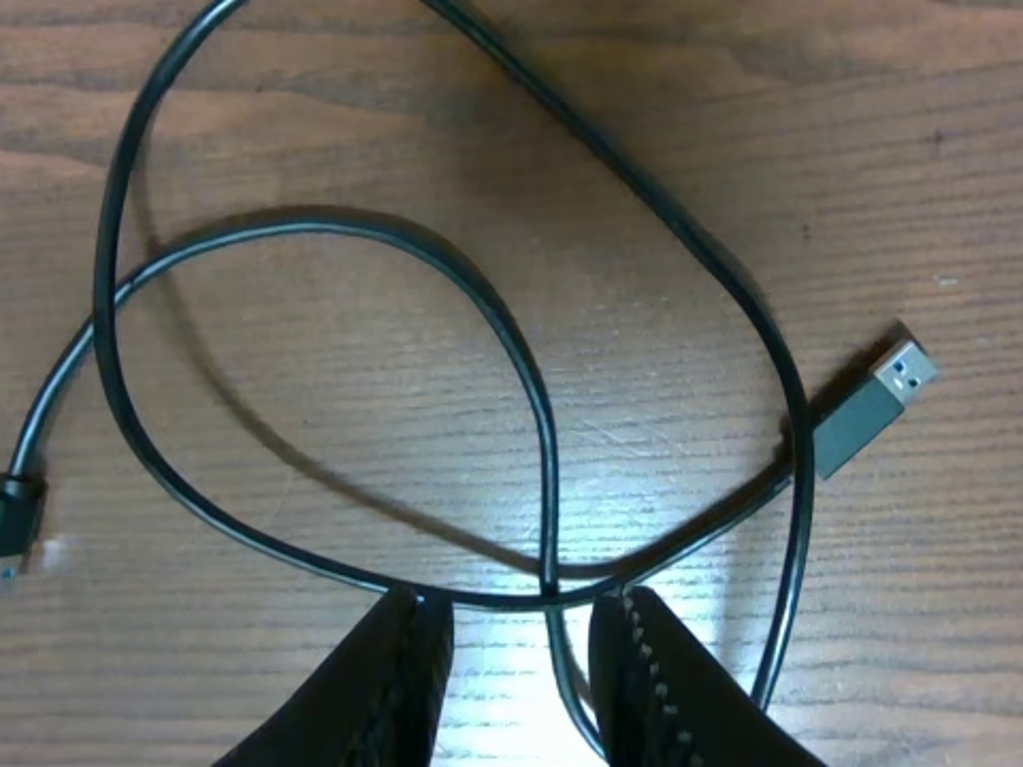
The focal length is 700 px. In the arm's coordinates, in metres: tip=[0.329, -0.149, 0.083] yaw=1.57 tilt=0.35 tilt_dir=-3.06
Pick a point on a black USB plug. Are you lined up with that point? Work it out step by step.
Black USB plug: at (7, 523)
Where the gripper would land: (528, 471)
Offset right in the image ≈ -0.147 m
Offset up in the image ≈ -0.018 m
Image right, in the arm's axes = (cos(yaw), sin(yaw)) = (cos(1.57), sin(1.57)) = (0.001, 1.000)
Image up, in the arm's axes = (-sin(yaw), cos(yaw)) = (-1.000, 0.001)
Move = offset right · image right + offset up · image up = -0.147 · (0.001, 1.000) + (-0.018) · (-1.000, 0.001) = (0.018, -0.147) m
New position = tip + move = (0.329, -0.149) + (0.018, -0.147) = (0.347, -0.296) m
Distance to move = √(0.018² + (-0.147)²) = 0.148 m
Lined up (within 0.02 m)? 0.148 ≥ 0.02, so no
